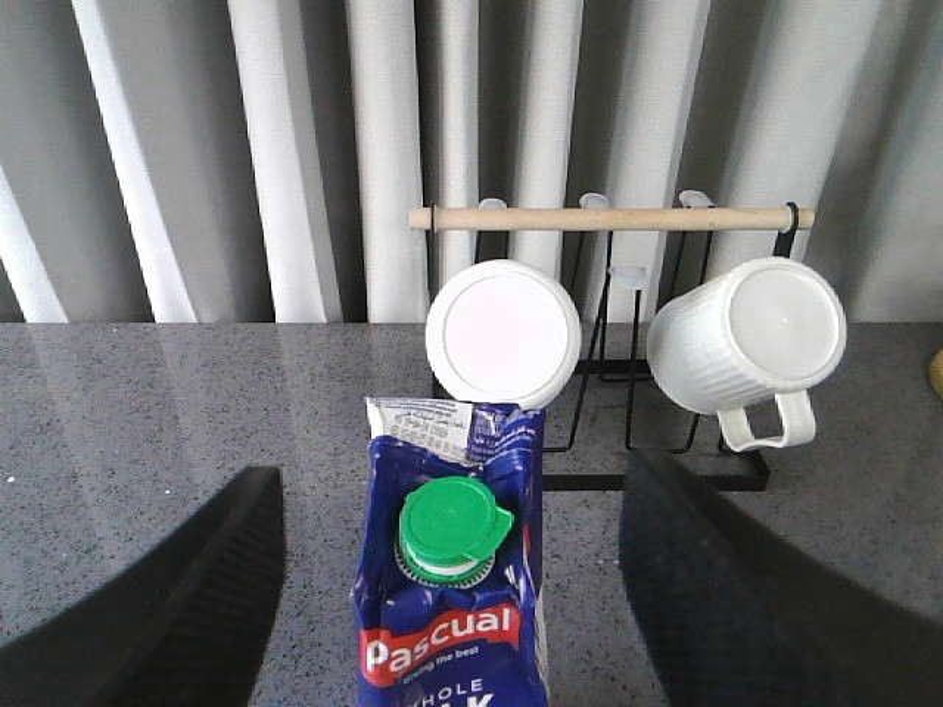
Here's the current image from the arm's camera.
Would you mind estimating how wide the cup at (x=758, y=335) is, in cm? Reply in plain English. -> In reality, the cup at (x=758, y=335) is 10.7 centimeters wide.
